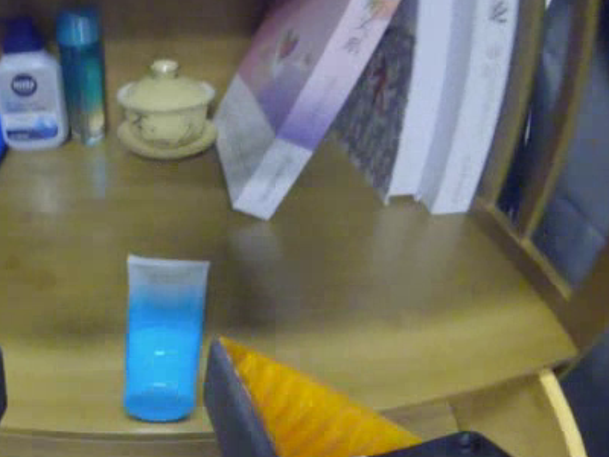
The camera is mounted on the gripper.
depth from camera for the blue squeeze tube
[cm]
20.2

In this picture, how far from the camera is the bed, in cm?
not in view

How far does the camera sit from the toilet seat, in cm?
toilet seat not visible

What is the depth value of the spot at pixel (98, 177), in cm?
36.5

